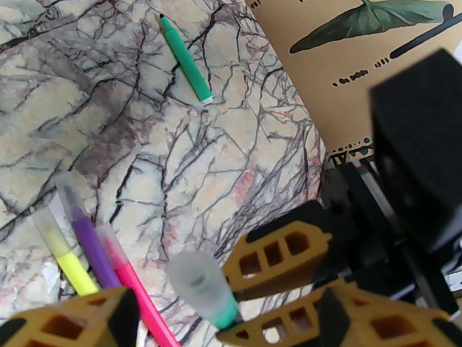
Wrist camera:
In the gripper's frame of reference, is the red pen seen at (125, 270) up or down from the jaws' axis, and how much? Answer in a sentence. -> You'd move 115mm down.
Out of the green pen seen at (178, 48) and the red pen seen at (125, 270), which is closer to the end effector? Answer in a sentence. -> Closer one's the red pen.
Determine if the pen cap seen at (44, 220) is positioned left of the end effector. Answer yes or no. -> Yes
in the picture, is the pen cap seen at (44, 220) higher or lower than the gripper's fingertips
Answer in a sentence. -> In the picture, the pen cap seen at (44, 220) appears higher than the gripper's fingertips.
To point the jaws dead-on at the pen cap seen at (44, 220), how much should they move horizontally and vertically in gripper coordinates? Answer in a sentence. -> The gripper should go 120mm left and 61mm down.
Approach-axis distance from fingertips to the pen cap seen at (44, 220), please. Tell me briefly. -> 98mm forward.
